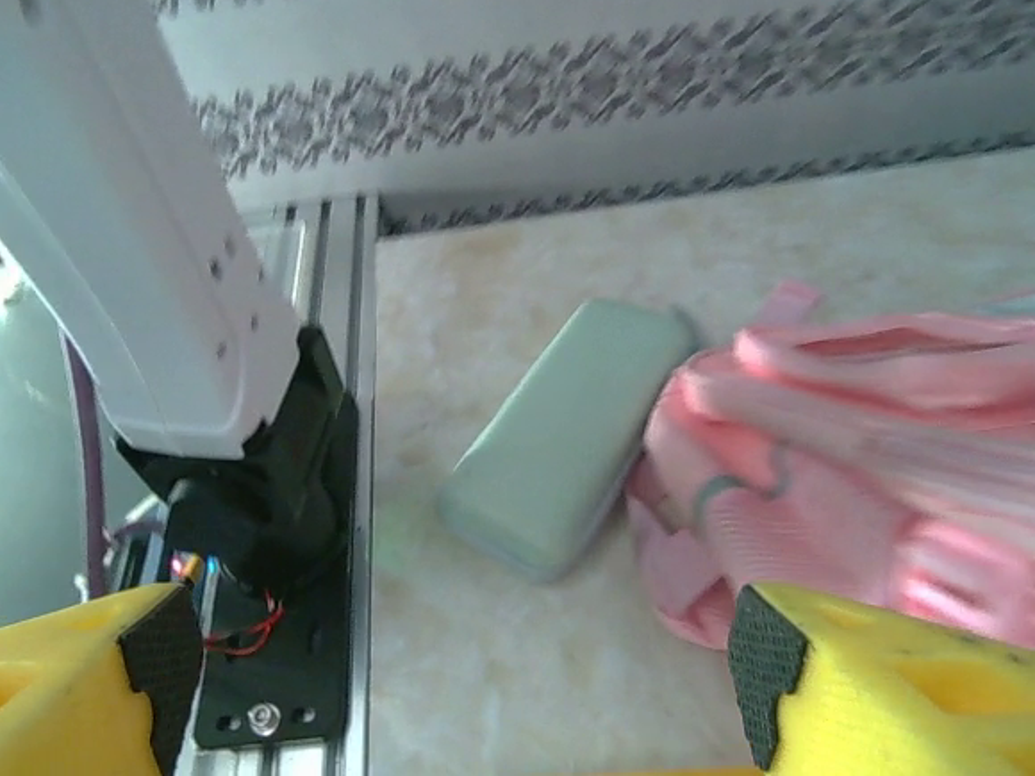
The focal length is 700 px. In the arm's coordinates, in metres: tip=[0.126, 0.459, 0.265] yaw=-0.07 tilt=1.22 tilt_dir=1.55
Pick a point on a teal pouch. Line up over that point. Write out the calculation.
Teal pouch: at (568, 434)
Where the gripper would land: below the image
Offset right in the image ~ 0.029 m
Offset up in the image ~ 0.179 m
Image right, in the arm's axes = (cos(yaw), sin(yaw)) = (cos(-0.07), sin(-0.07)) = (0.998, -0.070)
Image up, in the arm's axes = (-sin(yaw), cos(yaw)) = (0.070, 0.998)
Move = offset right * image right + offset up * image up = 0.029 * (0.998, -0.070) + 0.179 * (0.070, 0.998) = (0.041, 0.177) m
Goal = tip + move = (0.126, 0.459) + (0.041, 0.177) = (0.167, 0.636) m
Distance to move = sqrt(0.041**2 + 0.177**2) = 0.182 m
Lined up already (within 0.02 m)? 0.182 >= 0.02, so no
